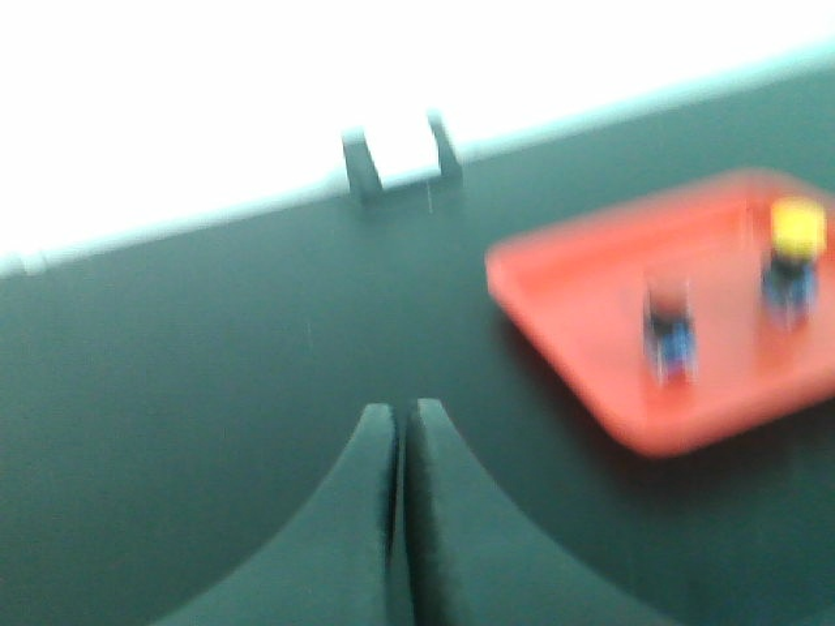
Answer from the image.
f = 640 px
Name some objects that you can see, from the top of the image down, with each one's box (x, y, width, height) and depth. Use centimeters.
1. red tray: [487, 171, 348, 285], 62.7 cm
2. bottle with yellow cap: [762, 197, 64, 128], 52.0 cm

